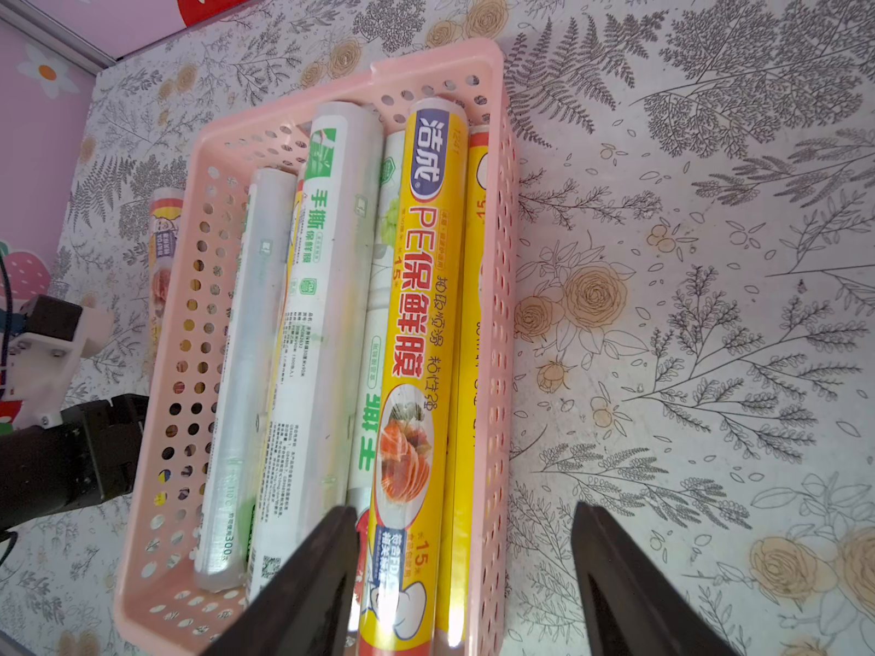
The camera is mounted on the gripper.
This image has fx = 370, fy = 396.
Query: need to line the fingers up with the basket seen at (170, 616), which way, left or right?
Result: Left
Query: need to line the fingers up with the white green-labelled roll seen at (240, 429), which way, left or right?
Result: Left
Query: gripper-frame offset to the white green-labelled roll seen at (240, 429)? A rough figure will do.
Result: Left 177 millimetres, down 113 millimetres, forward 162 millimetres
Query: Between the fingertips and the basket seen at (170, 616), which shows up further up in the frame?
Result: The fingertips
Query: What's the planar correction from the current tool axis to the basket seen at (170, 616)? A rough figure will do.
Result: Left 193 millimetres, down 183 millimetres
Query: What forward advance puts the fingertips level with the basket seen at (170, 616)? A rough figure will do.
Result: 73 millimetres
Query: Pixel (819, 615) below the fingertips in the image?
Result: Yes
